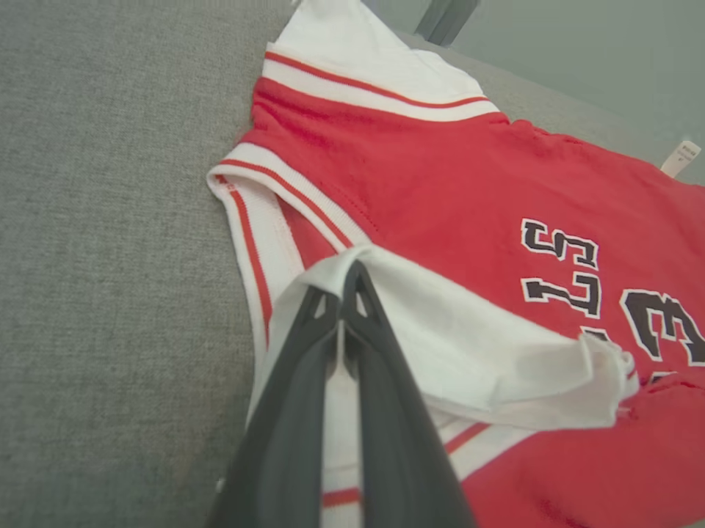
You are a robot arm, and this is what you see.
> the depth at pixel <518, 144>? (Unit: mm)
Roughly 237 mm
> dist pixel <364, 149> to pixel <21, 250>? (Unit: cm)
Roughly 14.3 cm
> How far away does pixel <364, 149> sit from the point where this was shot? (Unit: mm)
Roughly 175 mm
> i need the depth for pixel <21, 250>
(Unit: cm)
Roughly 10.5 cm
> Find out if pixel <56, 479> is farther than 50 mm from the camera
Yep
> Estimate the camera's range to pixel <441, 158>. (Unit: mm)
Roughly 198 mm
